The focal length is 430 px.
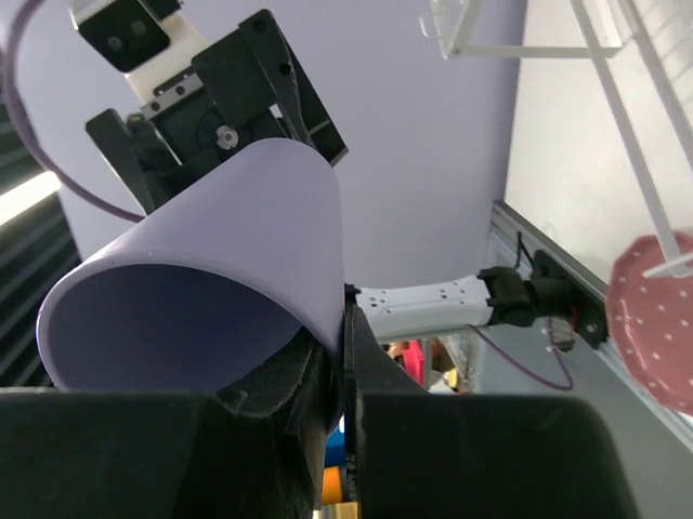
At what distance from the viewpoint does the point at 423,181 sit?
2.866 ft

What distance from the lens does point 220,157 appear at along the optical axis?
0.29m

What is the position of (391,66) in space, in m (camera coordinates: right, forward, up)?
(0.066, 0.763, 0.344)

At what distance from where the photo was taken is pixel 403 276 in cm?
97.8

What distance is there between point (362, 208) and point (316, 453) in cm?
81.5

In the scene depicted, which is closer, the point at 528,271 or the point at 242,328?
the point at 242,328

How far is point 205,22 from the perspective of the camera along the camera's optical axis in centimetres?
68.5

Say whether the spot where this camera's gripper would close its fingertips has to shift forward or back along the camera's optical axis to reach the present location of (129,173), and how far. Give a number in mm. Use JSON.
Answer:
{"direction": "forward", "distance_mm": 111}

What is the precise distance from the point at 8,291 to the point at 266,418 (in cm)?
338.2

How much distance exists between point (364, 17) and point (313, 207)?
0.69 meters

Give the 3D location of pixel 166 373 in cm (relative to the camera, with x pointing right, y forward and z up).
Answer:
(-6.8, 15.2, -4.2)

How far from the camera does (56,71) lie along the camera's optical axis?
2.268 ft

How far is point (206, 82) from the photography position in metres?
0.27

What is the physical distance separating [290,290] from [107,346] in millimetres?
72

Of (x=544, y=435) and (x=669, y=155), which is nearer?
(x=544, y=435)

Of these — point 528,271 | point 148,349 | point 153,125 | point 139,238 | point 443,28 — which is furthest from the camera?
point 528,271

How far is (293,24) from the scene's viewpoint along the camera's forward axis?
714mm

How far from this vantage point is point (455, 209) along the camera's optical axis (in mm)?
912

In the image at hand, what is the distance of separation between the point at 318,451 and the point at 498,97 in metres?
0.85

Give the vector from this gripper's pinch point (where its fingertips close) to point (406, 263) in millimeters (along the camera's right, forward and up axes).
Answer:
(122, 813, 5)

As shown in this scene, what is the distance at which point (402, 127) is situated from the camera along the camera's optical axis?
815mm

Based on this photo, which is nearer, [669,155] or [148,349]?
[148,349]

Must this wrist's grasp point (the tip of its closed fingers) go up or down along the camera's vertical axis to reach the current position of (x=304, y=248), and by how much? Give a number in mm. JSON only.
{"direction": "up", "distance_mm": 21}

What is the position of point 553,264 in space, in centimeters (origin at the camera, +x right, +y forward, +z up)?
(32.5, 69.2, -1.1)

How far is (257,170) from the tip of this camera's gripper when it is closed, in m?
0.06

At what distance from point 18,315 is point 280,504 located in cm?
345.4

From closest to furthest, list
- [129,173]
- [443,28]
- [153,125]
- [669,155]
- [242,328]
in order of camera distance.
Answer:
[242,328] < [129,173] < [153,125] < [443,28] < [669,155]
